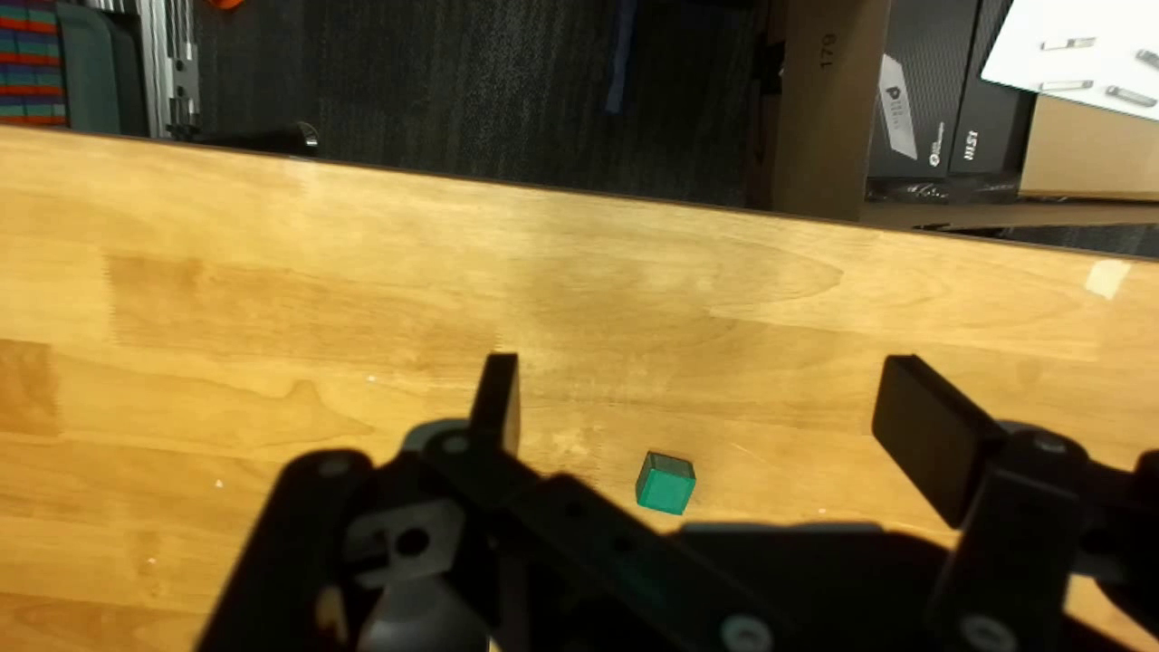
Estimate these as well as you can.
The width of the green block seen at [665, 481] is 3.9 centimetres.
